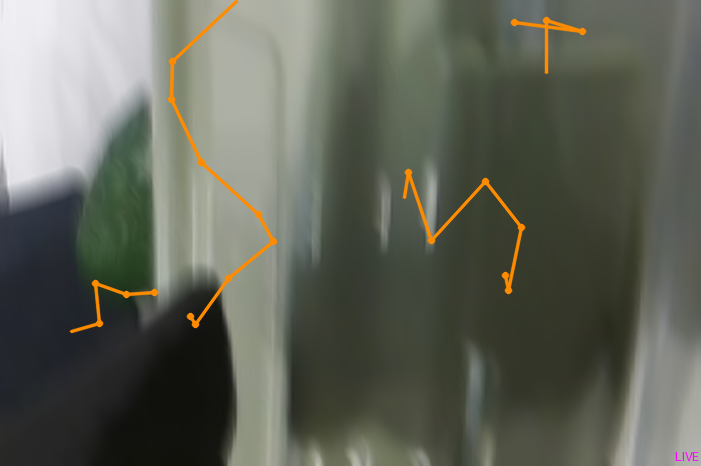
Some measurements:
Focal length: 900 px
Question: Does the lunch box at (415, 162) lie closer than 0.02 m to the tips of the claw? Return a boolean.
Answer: False

